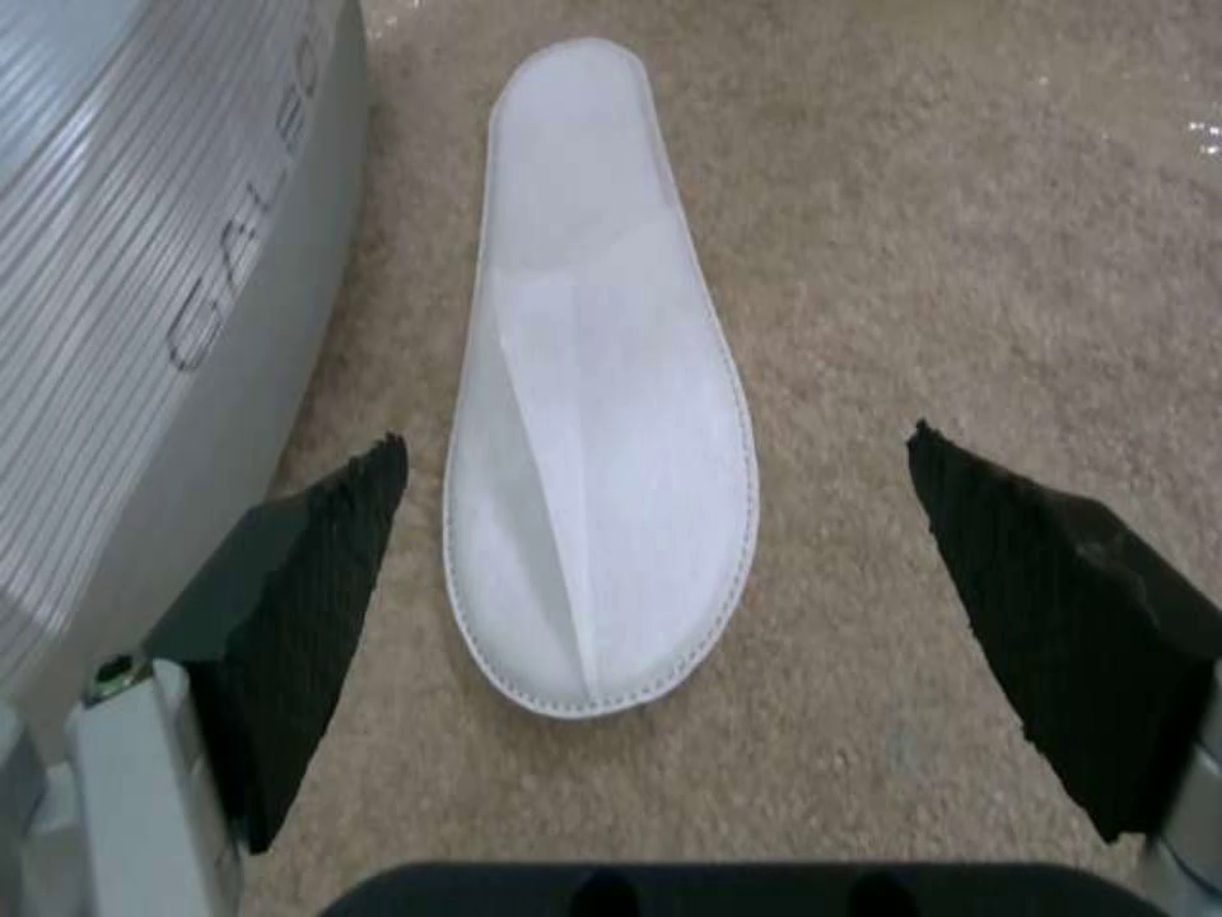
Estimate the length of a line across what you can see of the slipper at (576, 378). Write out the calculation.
Actual span ≈ 10.7 cm
Opposite edges: (461, 378), (740, 378)
Span in pixels = 740 − 461 = 279 px
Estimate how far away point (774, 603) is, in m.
0.189
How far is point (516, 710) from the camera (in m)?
0.191
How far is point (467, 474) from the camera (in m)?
0.223
